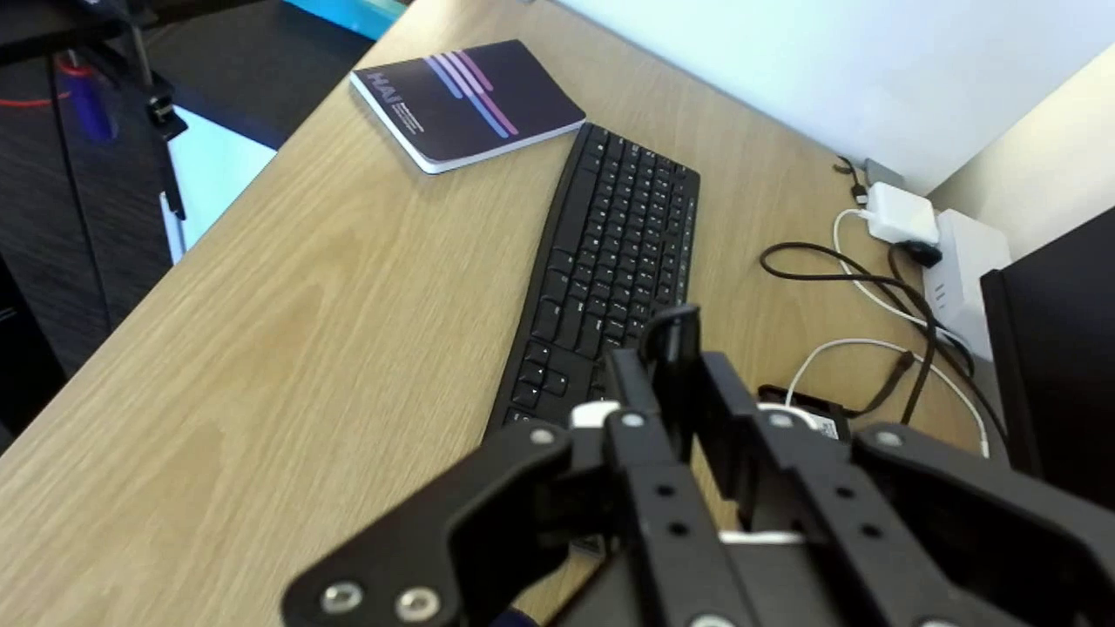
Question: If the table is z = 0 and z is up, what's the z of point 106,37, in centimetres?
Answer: Around 6.7 cm

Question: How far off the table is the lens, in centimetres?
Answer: Around 42.1 cm

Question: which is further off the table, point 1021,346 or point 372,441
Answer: Point 1021,346

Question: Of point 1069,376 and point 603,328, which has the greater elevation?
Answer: Point 1069,376

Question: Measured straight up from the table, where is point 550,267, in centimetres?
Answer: Around 1.8 cm

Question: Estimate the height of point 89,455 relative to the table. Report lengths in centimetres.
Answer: Around 0.0 cm

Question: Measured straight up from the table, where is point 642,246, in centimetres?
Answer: Around 1.5 cm

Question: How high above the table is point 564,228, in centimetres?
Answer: Around 1.7 cm

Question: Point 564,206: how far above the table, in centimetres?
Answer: Around 1.6 cm

